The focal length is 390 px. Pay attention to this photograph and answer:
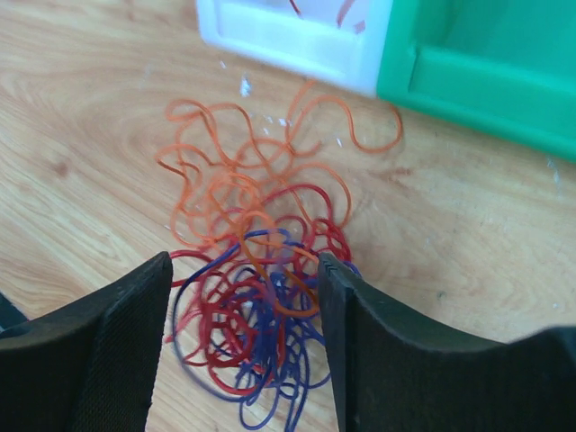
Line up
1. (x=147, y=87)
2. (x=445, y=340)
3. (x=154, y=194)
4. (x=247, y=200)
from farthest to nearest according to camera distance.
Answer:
(x=147, y=87)
(x=154, y=194)
(x=247, y=200)
(x=445, y=340)

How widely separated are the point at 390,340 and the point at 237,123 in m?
0.209

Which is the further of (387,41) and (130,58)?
(130,58)

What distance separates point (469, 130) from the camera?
0.669ft

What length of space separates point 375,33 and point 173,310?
0.194 m

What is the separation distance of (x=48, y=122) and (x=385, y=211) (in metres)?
0.300

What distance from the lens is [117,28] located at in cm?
31.8

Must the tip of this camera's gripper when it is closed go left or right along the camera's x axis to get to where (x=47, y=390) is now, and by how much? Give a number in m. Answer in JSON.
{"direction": "left", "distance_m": 0.022}

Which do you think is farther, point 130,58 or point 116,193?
point 130,58

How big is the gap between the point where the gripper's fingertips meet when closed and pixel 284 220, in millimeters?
84

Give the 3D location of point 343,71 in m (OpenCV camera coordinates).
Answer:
(0.028, -0.073, 0.197)

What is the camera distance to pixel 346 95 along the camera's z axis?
0.760ft

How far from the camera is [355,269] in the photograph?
0.208 m

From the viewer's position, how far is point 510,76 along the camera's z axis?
0.519ft

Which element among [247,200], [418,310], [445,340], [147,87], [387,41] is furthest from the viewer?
[147,87]

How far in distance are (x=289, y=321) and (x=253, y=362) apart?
29 mm

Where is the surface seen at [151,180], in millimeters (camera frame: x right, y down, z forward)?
(-98, -26, 272)

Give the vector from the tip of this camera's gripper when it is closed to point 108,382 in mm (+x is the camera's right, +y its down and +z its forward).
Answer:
(-24, 18, -65)

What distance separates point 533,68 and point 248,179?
160 millimetres

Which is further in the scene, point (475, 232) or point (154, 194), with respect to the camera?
point (154, 194)

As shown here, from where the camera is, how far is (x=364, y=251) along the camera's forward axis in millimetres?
210

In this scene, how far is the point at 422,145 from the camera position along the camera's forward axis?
0.692 feet

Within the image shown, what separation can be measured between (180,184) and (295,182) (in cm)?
8.4

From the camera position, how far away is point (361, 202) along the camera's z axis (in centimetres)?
21.6

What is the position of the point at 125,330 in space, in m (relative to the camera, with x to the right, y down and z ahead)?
(-0.041, 0.029, 0.094)

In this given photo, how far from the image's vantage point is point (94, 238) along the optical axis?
0.920 feet

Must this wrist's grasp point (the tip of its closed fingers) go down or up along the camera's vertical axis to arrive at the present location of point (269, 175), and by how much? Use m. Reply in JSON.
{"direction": "up", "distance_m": 0.044}
